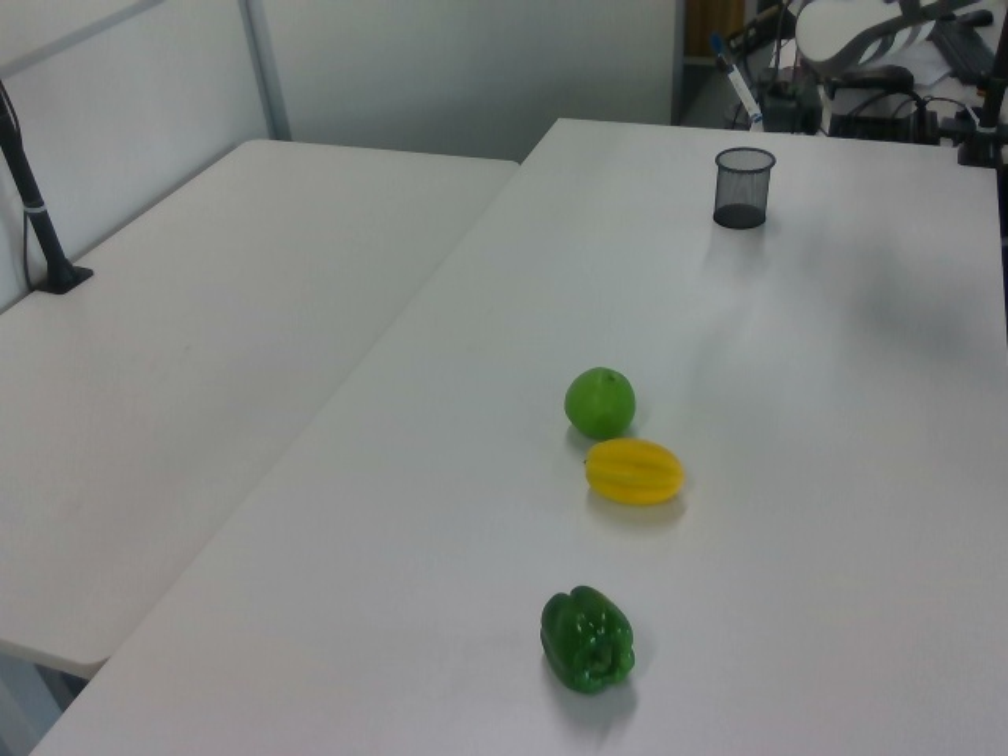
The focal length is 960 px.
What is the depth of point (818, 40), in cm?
109.4
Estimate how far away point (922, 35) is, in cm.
113.7
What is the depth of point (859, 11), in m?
1.052
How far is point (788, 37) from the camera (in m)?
1.279
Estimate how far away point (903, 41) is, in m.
1.123
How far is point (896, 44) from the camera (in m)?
1.121
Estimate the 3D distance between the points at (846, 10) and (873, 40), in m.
0.044
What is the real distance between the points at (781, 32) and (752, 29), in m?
0.044
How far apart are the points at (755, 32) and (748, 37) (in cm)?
1.0
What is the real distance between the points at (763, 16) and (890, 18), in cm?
26.8
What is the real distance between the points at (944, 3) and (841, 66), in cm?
13.8
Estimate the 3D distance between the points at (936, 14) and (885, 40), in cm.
9.7
